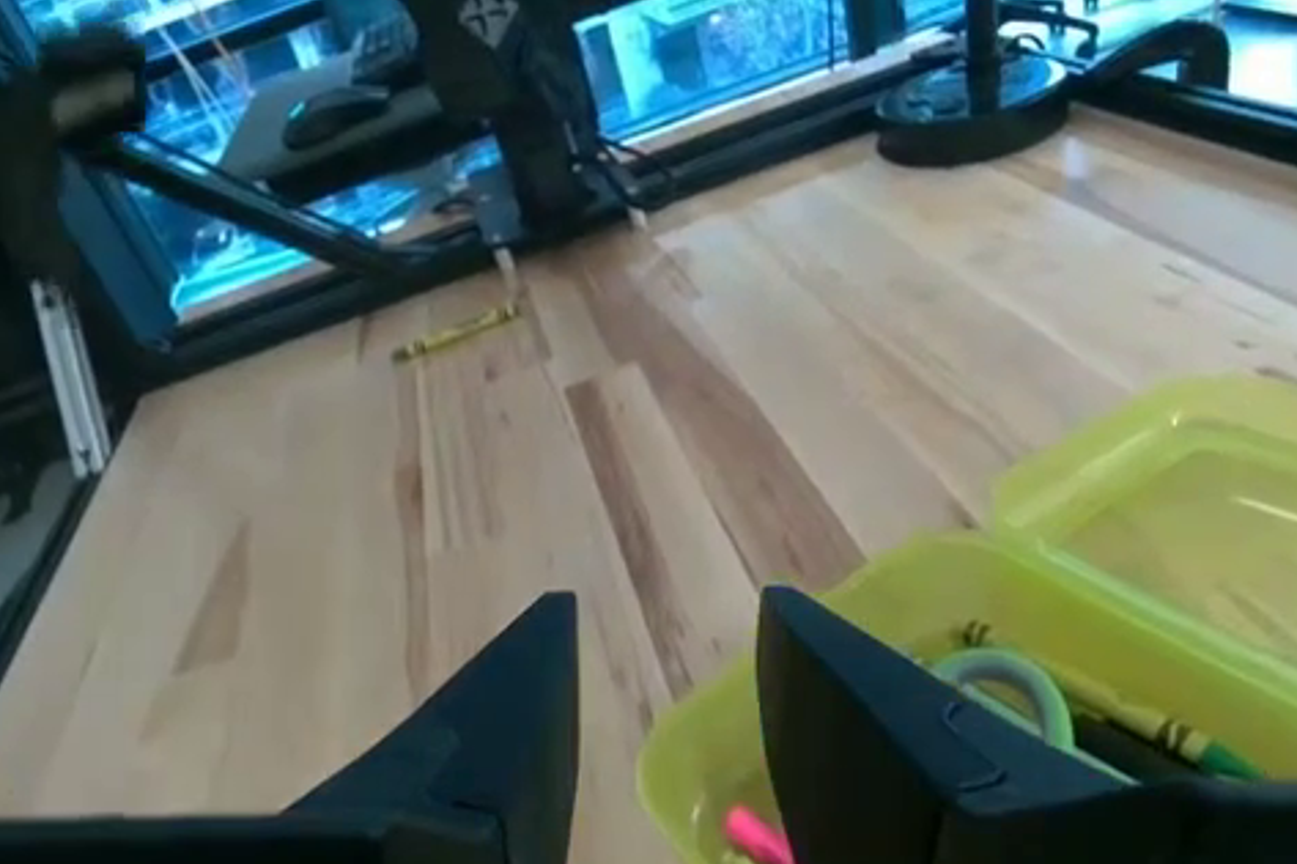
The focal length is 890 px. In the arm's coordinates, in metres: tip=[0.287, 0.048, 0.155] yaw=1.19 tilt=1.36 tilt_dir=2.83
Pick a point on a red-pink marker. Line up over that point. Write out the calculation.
Red-pink marker: pixel (760, 854)
Spot straight below the gripper: below the picture
Error right in the picture ≈ -0.011 m
Error up in the picture ≈ 0.068 m
Picture right, in the arm's axes = (cos(yaw), sin(yaw)) = (cos(1.19), sin(1.19)) = (0.372, 0.928)
Picture up, in the arm's axes = (-sin(yaw), cos(yaw)) = (-0.928, 0.372)
Move = error right * picture right + error up * picture up = -0.011 * (0.372, 0.928) + 0.068 * (-0.928, 0.372) = (-0.067, 0.015) m
Target = tip + move = (0.287, 0.048) + (-0.067, 0.015) = (0.220, 0.063) m
Length of the move = sqrt((-0.067)^2 + 0.015^2) = 0.069 m
Lined up to begin with (within 0.02 m)? 0.069 >= 0.02, so no
